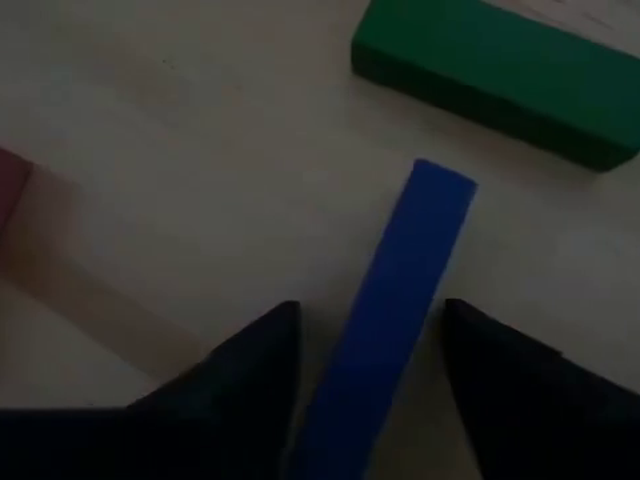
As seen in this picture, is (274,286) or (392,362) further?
(274,286)

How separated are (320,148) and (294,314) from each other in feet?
0.151

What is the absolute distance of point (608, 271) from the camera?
0.338 ft

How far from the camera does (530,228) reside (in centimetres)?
10.7

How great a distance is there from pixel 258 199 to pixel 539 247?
2.86 inches

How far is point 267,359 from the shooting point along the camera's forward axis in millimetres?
72

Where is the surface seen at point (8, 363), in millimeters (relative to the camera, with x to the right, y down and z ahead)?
(-82, 32, 115)

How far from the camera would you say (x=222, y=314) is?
0.365 feet

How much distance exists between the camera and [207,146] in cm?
11.9

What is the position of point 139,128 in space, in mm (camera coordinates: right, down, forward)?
(-51, -31, 122)

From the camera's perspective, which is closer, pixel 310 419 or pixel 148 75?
pixel 310 419

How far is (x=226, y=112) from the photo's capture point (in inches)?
4.75

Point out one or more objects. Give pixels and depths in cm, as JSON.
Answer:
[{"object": "blocks", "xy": [508, 80], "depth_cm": 9.9}]

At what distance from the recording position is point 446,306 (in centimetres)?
10.5

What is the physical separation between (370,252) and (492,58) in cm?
5.5

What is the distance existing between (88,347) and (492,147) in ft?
0.385

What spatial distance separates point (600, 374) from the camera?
9.9 cm
